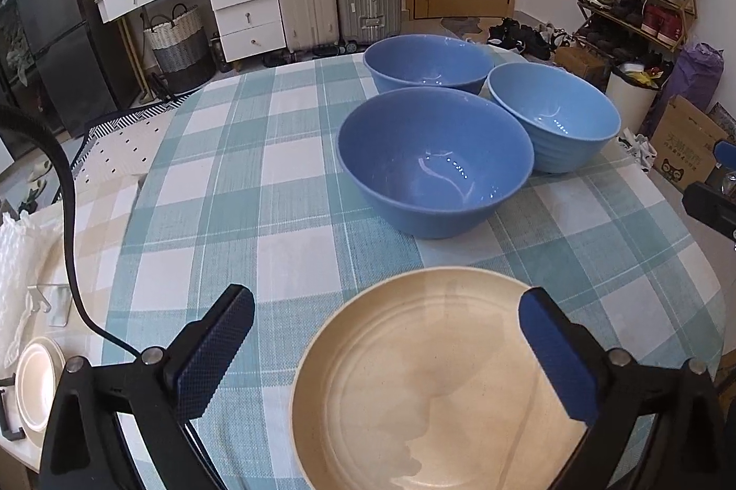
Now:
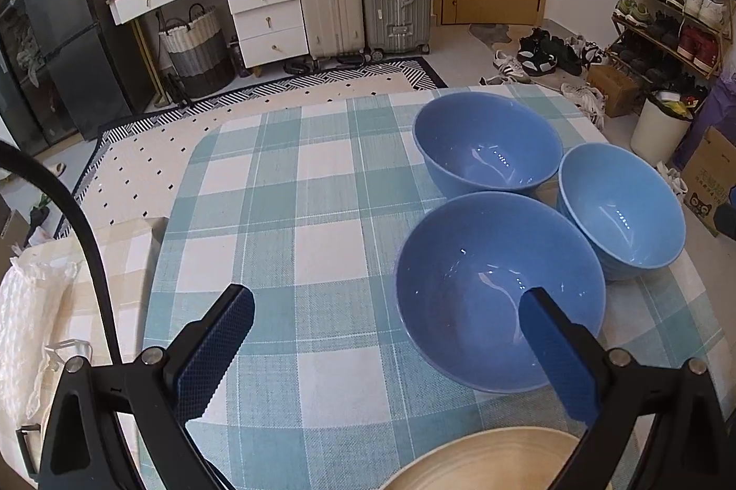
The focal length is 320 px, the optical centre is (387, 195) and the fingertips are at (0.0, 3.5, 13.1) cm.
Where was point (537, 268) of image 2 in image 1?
[473, 152]
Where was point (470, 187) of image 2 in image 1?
[411, 88]
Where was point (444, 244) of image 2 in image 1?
[389, 133]
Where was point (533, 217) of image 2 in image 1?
[466, 105]
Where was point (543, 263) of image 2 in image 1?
[480, 145]
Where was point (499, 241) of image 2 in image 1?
[439, 131]
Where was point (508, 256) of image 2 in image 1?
[448, 144]
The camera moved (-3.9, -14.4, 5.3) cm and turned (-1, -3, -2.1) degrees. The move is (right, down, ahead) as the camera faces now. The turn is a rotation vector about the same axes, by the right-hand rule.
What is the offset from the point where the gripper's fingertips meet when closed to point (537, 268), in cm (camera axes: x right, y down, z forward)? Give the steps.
In image 1: (473, 152)
Lens distortion: too large to triangulate
Estimated depth ~ 33.0 cm
Right of the camera ~ 17.2 cm
Down from the camera ~ 8.4 cm
Offset = (right, down, depth) - fingertips = (17.2, 8.4, 33.0) - (0.0, 3.5, 13.1) = (17.2, 4.9, 19.9) cm
Between the fingers? no
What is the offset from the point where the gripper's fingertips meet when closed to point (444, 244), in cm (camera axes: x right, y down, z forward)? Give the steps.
In image 1: (389, 133)
Lens distortion: small
With the camera's turn undone = (389, 133) rotated by (1, 3, 2.1) degrees = (408, 127)
Shift in y = 127 - 244 = -117 px
Pixels from centre = 127 - 195 = -68 px
Depth = (focal length * move down - pixels from centre * move ahead) / shift = (320 * (-14.4) - (-68) * 5.3) / (-117) = (-4608 - (-360.4)) / (-117) = -4247.6 / (-117) = 36.3 cm
Right of the camera ~ 6.6 cm
Down from the camera ~ 5.7 cm
Offset = (right, down, depth) - fingertips = (6.6, 5.7, 36.3) - (0.0, 3.5, 13.1) = (6.6, 2.2, 23.2) cm
Between the fingers? no
